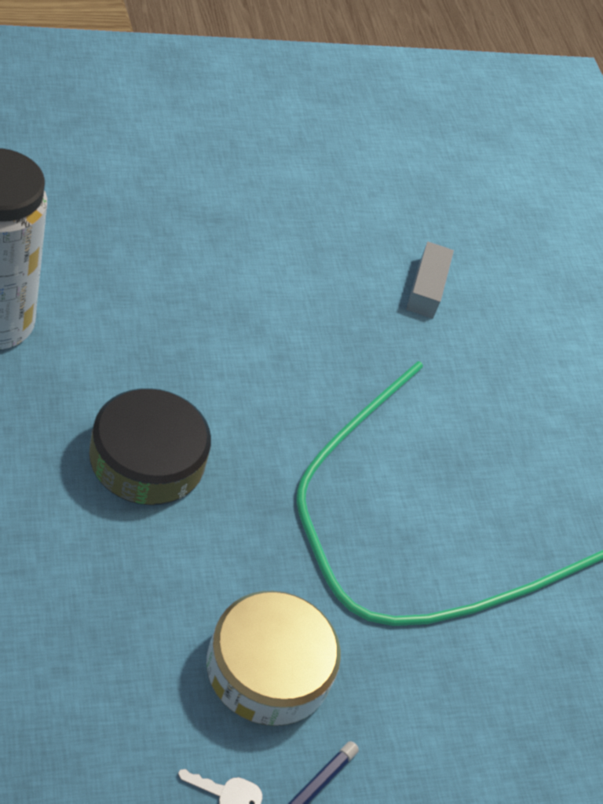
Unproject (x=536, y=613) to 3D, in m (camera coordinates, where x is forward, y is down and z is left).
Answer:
(1.002, 0.153, -0.170)

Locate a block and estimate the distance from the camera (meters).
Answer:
(430, 279), 1.163 meters

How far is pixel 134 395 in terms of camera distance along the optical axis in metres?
1.002

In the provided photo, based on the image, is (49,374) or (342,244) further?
(342,244)

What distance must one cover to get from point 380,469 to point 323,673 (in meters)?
0.207

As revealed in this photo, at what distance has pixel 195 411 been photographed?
100.5 centimetres

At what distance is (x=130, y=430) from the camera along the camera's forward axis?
3.221ft

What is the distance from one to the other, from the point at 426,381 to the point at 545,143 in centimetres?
35.6

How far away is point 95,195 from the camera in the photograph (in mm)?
1171

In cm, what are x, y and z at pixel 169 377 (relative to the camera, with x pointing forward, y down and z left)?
(106.5, -1.9, 10.2)

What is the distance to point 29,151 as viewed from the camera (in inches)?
46.74

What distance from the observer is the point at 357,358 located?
1119 mm

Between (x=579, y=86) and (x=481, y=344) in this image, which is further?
(x=579, y=86)

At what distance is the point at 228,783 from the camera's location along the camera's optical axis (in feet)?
2.847

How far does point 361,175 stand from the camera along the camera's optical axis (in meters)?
1.260

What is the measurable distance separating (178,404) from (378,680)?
0.798ft

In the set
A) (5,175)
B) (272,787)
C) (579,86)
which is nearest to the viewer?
(272,787)

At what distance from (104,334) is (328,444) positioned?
19.5 cm
